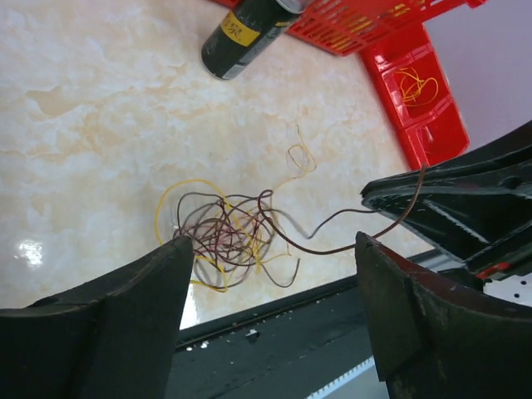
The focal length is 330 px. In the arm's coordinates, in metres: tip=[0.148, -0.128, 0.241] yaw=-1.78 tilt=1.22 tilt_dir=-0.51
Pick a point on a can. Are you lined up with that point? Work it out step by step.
Can: at (255, 22)
Spot straight below the gripper: (130, 262)
Error right in the image ≈ 0.068 m
Error up in the image ≈ 0.243 m
Image right, in the arm's axes = (cos(yaw), sin(yaw)) = (cos(-1.78), sin(-1.78)) = (-0.208, -0.978)
Image up, in the arm's axes = (-sin(yaw), cos(yaw)) = (0.978, -0.208)
Move = error right * image right + error up * image up = 0.068 * (-0.208, -0.978) + 0.243 * (0.978, -0.208) = (0.224, -0.117) m
Target = tip + move = (0.148, -0.128) + (0.224, -0.117) = (0.372, -0.245) m
Length of the move = sqrt(0.224^2 + (-0.117)^2) = 0.253 m
Lined up (within 0.02 m)? 0.253 >= 0.02, so no
